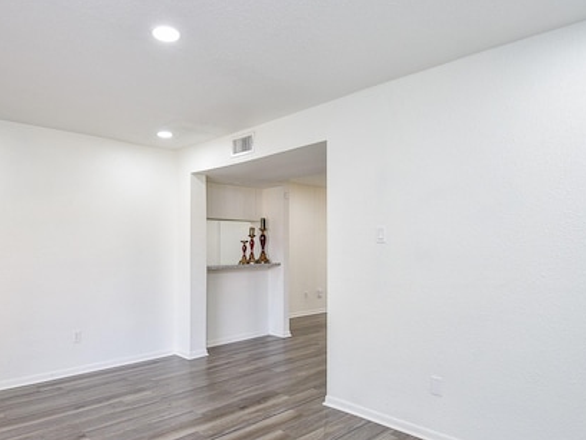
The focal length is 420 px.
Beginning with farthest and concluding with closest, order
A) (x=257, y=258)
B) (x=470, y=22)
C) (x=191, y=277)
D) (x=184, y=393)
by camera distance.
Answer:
(x=257, y=258) > (x=191, y=277) > (x=184, y=393) > (x=470, y=22)

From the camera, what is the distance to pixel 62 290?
13.8ft

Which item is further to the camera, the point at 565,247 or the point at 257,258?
the point at 257,258

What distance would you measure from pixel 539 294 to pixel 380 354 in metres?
1.18

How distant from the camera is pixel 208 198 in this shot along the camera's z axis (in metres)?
5.85

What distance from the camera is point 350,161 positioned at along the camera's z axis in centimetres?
350

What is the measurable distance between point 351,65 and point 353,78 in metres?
0.23

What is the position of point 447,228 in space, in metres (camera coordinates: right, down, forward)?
(1.04, 0.07, 2.93)

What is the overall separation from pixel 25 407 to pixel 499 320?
3.74 meters

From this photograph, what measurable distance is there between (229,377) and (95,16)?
11.1ft

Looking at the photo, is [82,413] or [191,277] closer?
[82,413]

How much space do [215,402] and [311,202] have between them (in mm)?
5188

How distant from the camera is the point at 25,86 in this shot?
3091 mm

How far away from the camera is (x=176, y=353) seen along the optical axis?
5.12m

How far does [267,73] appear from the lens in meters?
3.04

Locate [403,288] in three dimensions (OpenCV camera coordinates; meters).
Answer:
(0.80, 0.51, 3.11)

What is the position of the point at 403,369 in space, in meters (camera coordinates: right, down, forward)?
(0.80, 1.10, 3.08)

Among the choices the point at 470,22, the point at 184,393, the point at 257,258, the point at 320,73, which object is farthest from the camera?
the point at 257,258

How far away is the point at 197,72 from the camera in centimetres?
298

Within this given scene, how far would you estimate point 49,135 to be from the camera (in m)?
4.19

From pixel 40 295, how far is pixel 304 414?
2.87 meters

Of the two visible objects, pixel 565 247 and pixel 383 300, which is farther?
pixel 383 300

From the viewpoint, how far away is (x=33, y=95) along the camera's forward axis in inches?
129
